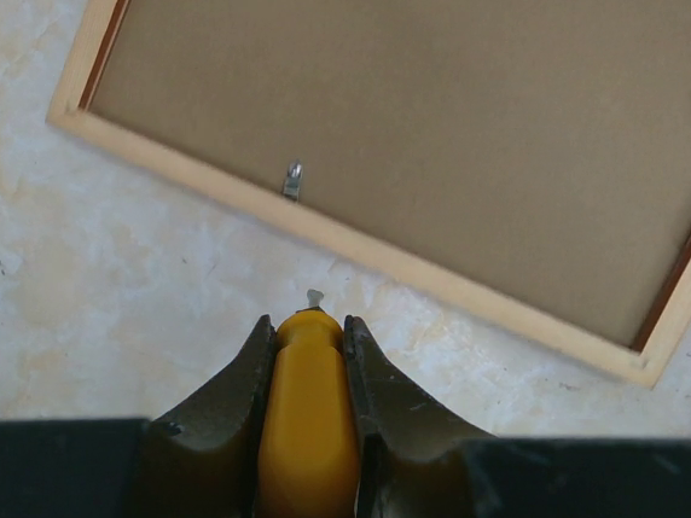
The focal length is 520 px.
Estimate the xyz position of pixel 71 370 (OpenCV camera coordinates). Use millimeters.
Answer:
(-155, 63, 285)

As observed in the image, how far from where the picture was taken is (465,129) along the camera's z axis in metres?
0.27

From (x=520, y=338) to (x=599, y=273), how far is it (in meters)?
0.05

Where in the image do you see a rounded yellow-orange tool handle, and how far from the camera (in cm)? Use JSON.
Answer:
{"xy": [309, 431], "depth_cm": 8.7}

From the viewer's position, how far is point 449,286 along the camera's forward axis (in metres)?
0.27

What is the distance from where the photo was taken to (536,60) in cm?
26.3

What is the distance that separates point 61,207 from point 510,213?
24.0 centimetres

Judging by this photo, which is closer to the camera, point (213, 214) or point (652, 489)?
point (652, 489)

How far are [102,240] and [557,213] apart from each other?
0.790 feet

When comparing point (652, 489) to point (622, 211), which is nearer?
point (652, 489)

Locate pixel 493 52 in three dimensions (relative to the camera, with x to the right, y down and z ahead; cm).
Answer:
(7.3, -10.2, 26.3)

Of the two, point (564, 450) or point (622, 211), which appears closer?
point (564, 450)

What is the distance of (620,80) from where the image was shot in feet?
0.86

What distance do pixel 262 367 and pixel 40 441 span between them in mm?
72

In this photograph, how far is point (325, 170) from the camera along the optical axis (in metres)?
0.27

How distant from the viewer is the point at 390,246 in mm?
269

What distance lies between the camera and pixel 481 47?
26.2cm

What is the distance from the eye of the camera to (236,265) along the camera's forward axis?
27.9 cm
